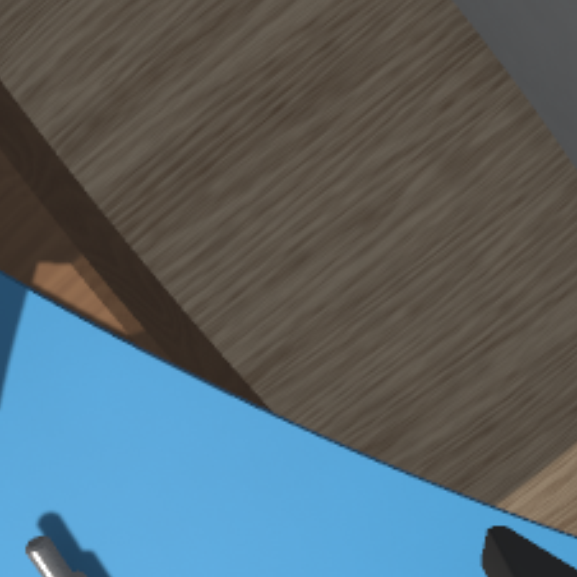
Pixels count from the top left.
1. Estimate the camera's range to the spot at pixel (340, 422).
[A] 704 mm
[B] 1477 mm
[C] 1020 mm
C
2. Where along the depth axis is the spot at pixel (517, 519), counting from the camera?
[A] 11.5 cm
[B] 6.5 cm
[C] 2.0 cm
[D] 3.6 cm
A
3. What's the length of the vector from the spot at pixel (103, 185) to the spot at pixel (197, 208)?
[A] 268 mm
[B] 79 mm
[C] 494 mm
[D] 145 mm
D
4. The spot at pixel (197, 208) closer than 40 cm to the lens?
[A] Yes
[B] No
B
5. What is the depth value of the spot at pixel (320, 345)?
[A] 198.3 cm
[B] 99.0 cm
B
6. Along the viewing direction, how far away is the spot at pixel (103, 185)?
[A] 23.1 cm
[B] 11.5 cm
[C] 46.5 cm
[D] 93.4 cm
D
